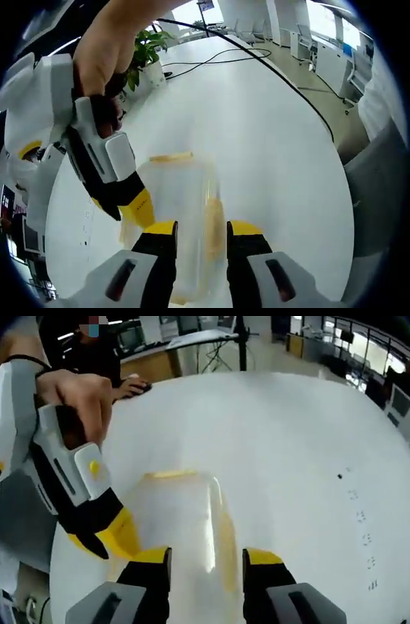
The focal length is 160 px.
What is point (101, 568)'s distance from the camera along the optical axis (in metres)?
0.17

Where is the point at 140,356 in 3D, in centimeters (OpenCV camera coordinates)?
(-74.1, -133.7, 143.1)

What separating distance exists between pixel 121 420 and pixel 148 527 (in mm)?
337

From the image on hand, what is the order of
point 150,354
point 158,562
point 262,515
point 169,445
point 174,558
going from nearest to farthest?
point 158,562 → point 174,558 → point 262,515 → point 169,445 → point 150,354

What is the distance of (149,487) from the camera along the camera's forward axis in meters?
0.25

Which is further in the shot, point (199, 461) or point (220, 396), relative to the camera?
point (220, 396)

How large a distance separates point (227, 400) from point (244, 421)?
0.10 meters

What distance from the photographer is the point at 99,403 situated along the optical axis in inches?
3.51

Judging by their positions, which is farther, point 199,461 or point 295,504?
point 199,461

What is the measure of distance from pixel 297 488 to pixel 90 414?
0.861ft

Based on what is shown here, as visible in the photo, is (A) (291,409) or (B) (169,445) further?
(A) (291,409)

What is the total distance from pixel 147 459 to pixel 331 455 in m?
0.36

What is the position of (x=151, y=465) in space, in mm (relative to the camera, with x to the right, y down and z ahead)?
(-96, -7, 279)

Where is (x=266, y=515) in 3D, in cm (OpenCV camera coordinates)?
(8.3, 6.0, 20.1)

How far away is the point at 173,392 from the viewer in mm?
459

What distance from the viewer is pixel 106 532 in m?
0.09

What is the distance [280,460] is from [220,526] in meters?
0.15

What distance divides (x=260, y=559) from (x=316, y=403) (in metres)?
0.47

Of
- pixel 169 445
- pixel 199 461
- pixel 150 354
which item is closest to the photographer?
pixel 199 461

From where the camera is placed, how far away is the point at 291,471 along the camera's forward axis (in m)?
0.24

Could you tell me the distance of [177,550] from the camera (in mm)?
187

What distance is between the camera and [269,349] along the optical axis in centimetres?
350.3

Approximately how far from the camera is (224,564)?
0.558 ft
